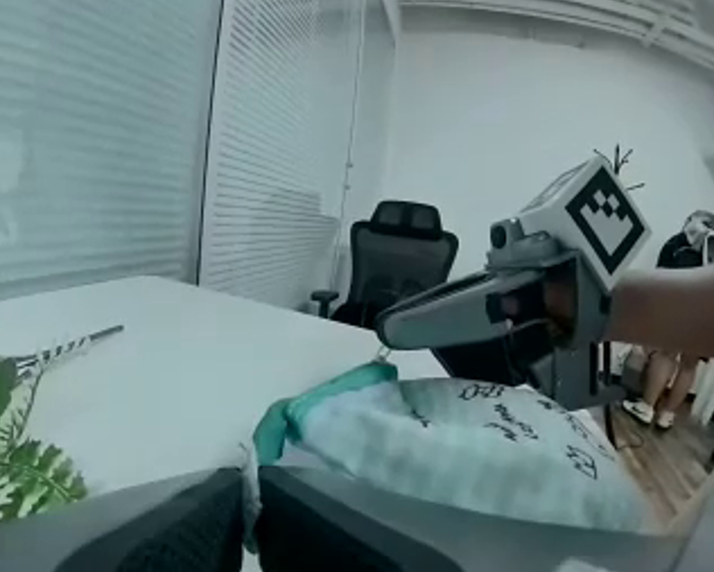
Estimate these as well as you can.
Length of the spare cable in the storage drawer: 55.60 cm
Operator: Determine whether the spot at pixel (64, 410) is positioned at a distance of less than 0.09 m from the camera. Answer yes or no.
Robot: No
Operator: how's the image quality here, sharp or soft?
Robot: Soft and a bit blurry
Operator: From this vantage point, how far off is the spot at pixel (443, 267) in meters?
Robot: 1.659 m
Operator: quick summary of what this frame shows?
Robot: A gripper's-eye view of a white table in an office, with a pale teal bag with dark markings, some green leaves, a second gripper device with a black-and-white marker, and an office chair behind.
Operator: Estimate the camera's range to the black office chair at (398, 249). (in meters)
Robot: 1.683 m
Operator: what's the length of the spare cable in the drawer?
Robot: The spare cable is 55.60 cm long.
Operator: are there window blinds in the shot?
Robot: Yes, there are blinds on the left side.
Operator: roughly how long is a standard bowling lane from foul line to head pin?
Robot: About 18.3 m (60 ft)
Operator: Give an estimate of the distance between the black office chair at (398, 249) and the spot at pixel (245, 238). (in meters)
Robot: 0.995 m
